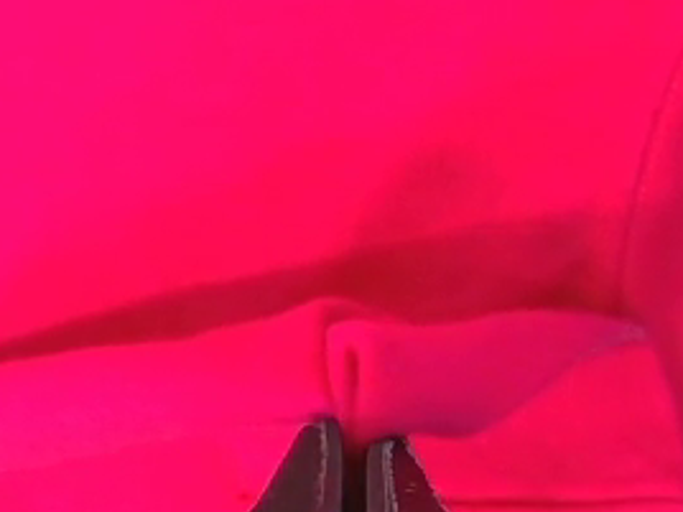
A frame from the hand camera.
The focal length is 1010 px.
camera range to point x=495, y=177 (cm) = 21.0
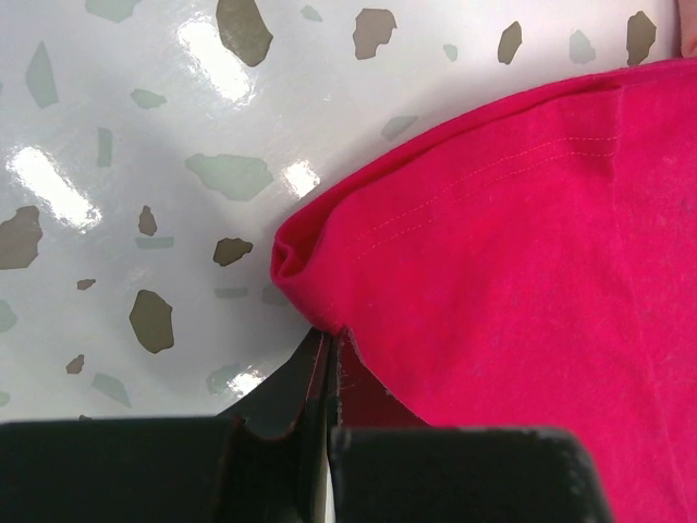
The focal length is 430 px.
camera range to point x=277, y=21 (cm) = 12.2
